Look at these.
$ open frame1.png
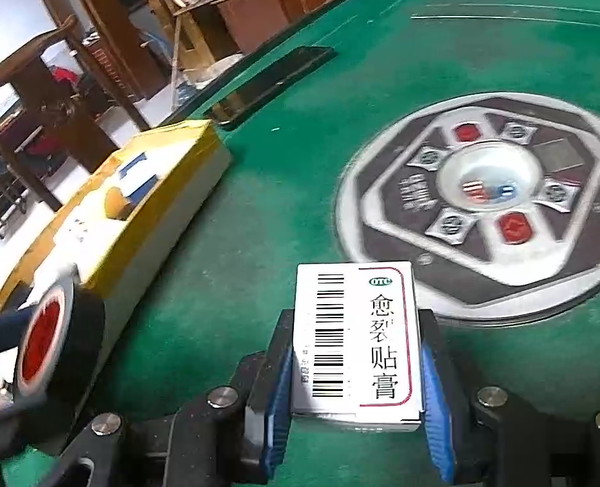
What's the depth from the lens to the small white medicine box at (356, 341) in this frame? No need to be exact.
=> Around 0.10 m
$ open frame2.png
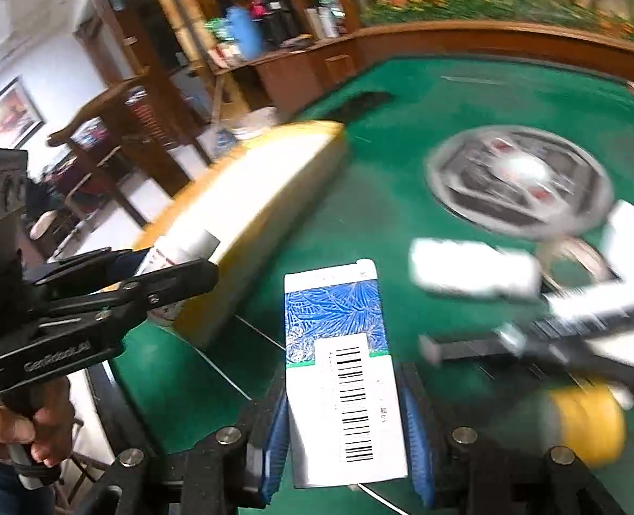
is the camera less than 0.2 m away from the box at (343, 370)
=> Yes
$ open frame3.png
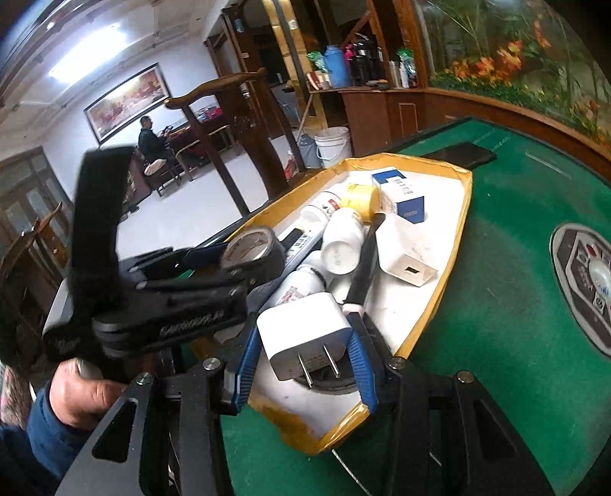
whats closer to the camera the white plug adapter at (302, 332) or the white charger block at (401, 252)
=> The white plug adapter
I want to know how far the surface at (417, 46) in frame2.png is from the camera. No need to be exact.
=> Around 1.16 m
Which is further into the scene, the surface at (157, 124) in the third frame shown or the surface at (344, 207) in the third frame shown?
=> The surface at (157, 124) in the third frame shown
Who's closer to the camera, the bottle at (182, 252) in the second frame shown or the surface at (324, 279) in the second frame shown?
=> The surface at (324, 279) in the second frame shown
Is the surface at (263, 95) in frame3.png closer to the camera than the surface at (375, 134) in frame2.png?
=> No
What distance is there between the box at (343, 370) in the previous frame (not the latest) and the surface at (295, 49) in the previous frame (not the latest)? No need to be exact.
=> Around 1.68 m
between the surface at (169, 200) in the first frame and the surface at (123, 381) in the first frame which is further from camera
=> The surface at (169, 200) in the first frame
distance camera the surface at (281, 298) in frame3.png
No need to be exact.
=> Around 0.17 m
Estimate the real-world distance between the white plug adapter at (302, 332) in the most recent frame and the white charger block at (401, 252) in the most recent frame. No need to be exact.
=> Around 0.10 m
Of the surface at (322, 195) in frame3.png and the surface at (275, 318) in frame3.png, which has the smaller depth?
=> The surface at (275, 318) in frame3.png
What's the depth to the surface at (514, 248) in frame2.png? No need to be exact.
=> Around 0.22 m
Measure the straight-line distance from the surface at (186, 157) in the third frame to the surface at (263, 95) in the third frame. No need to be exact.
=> Around 1.51 m
